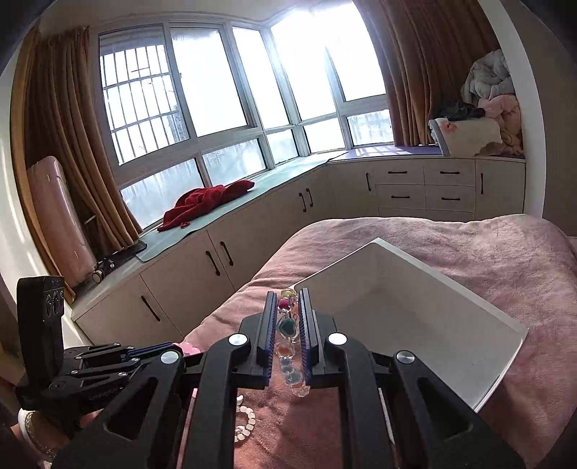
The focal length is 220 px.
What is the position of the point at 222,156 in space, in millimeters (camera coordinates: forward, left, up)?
(1671, 541, 689)

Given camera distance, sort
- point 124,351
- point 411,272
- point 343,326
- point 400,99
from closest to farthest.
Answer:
point 124,351
point 411,272
point 343,326
point 400,99

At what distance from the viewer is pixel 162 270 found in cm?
78.3

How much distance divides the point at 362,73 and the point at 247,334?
7.280 ft

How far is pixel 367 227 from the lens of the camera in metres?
0.56

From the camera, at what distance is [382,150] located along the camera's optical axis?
1511 millimetres

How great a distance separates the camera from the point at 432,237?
434 millimetres

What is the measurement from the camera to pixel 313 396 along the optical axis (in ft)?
0.83

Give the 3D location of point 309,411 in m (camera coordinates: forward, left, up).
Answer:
(0.233, -0.029, -0.232)

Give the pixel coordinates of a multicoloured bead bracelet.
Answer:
(287, 327)

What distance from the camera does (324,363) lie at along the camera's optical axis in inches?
2.66

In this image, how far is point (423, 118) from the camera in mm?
1260

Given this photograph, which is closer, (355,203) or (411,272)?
(411,272)

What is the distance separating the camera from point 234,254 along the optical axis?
1050 millimetres

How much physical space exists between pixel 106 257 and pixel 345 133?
2.16 meters

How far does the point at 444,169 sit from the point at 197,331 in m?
1.45

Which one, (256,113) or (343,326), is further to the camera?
(256,113)

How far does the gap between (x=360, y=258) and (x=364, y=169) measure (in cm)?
124.6
